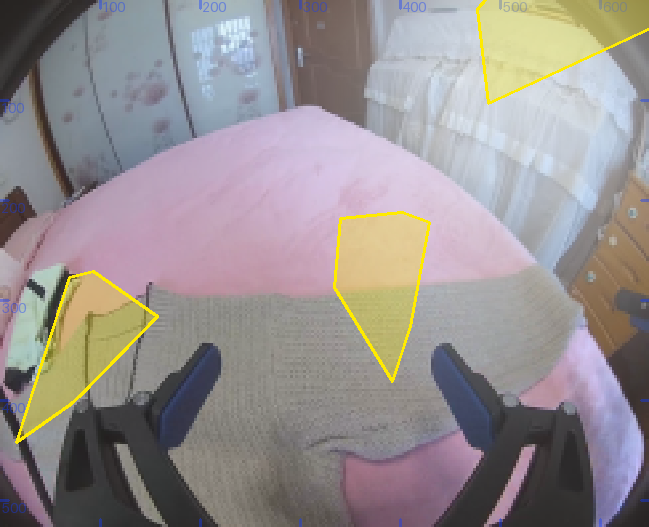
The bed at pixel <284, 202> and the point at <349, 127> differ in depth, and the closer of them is the bed at pixel <284, 202>.
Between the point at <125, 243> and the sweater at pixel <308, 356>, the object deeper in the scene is the point at <125, 243>.
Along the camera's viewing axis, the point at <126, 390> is 19.8 cm out.
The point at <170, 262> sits 35.0 cm from the camera.
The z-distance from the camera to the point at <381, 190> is 41.1 cm.
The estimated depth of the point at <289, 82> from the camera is 177.0 cm.
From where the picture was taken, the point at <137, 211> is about 51.9 cm away.
